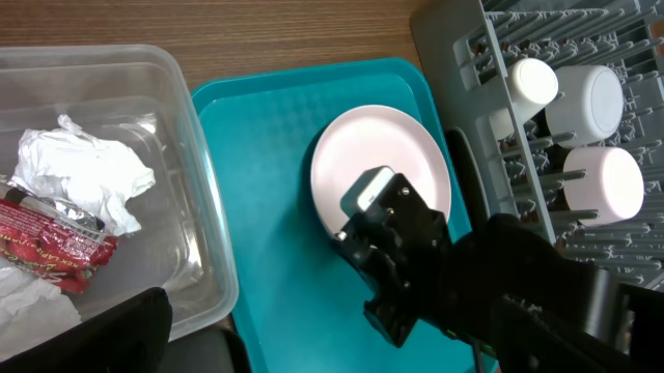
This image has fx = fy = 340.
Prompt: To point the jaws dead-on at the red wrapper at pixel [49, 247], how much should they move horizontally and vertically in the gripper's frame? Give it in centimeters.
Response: 19.4 to the left; 6.5 down

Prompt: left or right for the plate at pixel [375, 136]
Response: right

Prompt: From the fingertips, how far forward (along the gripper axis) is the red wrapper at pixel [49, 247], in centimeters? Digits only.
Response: 11.6

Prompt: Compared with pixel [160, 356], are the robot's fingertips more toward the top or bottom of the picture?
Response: top

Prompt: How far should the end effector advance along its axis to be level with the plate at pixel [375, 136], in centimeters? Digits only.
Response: 30.9

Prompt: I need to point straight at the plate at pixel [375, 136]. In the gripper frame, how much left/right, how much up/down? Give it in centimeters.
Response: 4.8 to the right; 4.7 down

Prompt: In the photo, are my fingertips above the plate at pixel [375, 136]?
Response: no

